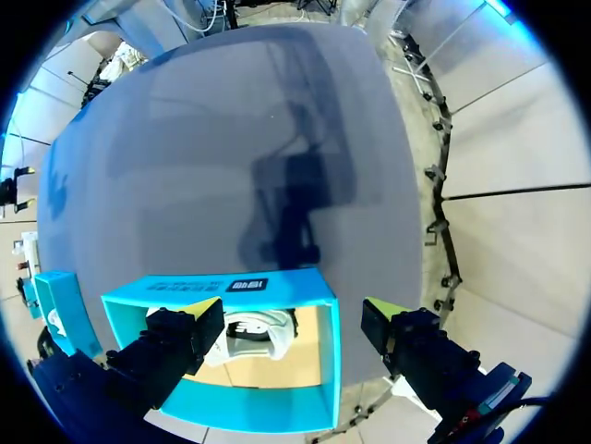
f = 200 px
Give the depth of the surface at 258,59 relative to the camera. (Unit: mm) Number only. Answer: 324
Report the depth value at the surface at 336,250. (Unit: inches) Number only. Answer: 13.4
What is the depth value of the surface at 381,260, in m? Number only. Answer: 0.344
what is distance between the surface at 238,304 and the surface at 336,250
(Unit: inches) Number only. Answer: 7.9
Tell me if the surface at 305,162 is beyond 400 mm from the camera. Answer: No.
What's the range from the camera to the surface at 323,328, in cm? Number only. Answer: 27.2
